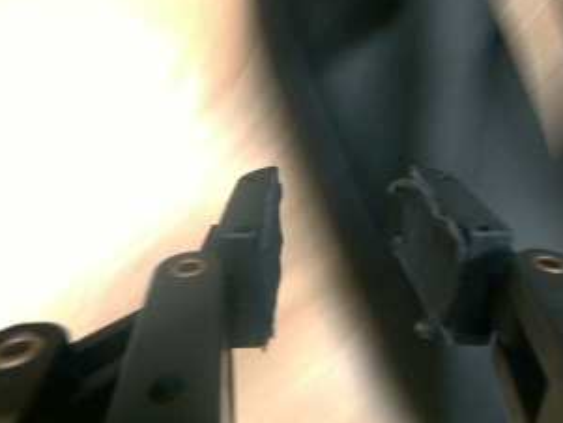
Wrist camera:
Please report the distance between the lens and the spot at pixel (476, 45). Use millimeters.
170 millimeters.
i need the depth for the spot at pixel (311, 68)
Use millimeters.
168 millimeters.
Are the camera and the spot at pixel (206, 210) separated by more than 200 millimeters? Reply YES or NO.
NO.
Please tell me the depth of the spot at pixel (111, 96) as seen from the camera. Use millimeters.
166 millimeters.
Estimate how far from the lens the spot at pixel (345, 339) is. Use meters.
0.156 meters.
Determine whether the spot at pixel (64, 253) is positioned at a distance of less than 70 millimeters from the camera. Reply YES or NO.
NO.
